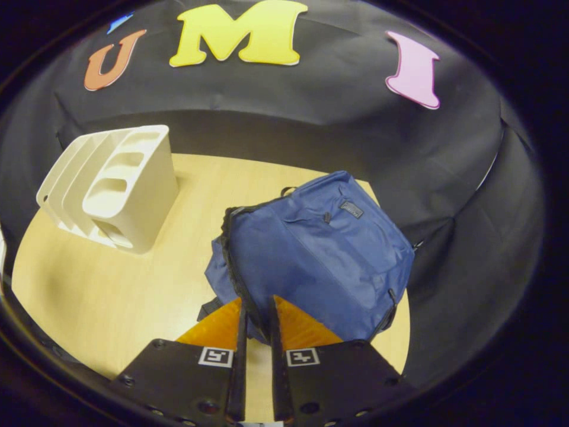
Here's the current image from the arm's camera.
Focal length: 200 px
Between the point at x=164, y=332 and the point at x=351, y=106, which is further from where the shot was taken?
the point at x=351, y=106
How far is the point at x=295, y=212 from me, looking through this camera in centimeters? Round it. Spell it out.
thirty-five centimetres
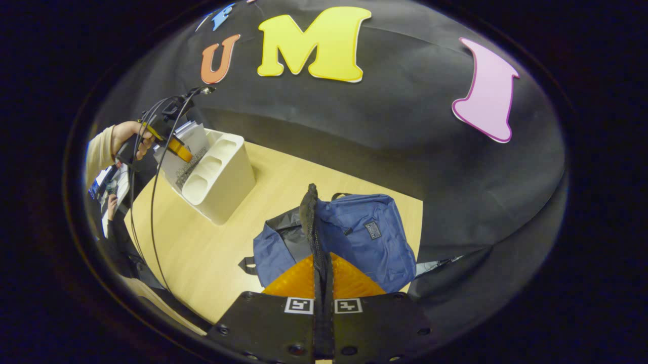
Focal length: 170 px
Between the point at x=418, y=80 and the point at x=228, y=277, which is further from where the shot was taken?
the point at x=228, y=277
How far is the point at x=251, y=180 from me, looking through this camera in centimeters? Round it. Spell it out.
forty-eight centimetres
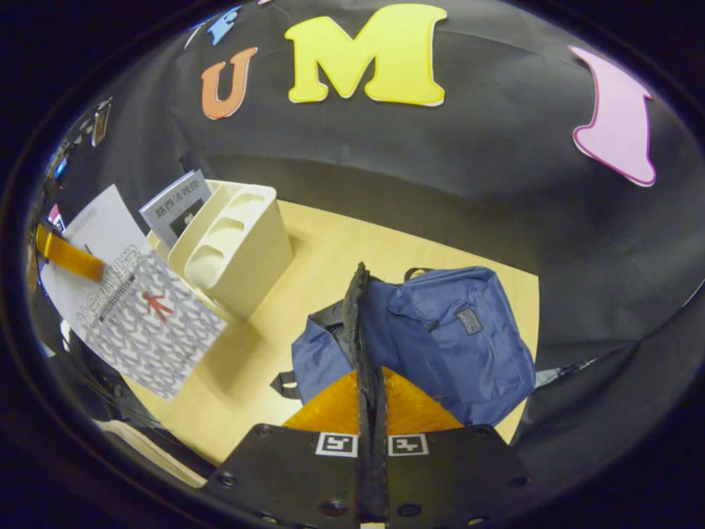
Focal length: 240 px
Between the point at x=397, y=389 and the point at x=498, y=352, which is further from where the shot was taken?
the point at x=498, y=352
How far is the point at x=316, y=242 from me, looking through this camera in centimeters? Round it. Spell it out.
fifty-six centimetres
